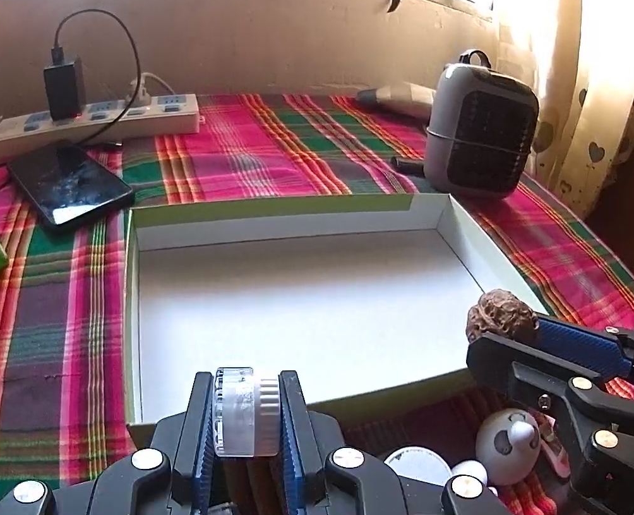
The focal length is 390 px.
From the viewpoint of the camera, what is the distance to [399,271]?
272 mm

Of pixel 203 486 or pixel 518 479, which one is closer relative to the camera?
pixel 203 486

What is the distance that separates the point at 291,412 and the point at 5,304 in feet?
0.687

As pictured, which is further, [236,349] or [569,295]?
[569,295]

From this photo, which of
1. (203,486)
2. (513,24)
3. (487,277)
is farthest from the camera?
(513,24)

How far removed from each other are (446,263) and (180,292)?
196 millimetres

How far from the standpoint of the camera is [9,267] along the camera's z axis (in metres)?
0.208

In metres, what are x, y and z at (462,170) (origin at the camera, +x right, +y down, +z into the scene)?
(0.145, -0.085, 0.359)

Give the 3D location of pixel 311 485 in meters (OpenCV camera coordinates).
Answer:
(0.000, 0.047, 0.072)

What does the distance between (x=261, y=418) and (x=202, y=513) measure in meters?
0.035

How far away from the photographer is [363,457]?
79 mm

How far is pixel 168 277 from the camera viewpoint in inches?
8.98

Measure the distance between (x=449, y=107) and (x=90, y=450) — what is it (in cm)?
37.2

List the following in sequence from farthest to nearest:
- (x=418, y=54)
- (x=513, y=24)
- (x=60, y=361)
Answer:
(x=418, y=54), (x=513, y=24), (x=60, y=361)

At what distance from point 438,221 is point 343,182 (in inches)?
3.82

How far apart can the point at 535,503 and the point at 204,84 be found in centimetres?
60.8

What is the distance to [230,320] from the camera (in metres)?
0.212

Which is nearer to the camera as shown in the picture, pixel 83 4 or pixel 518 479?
pixel 518 479

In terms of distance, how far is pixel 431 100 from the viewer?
0.518 meters

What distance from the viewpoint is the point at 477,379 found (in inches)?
5.27

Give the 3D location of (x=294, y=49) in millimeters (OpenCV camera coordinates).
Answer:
(-22, -323, 546)

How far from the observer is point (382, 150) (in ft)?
1.462

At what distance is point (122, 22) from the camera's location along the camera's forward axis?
422 millimetres
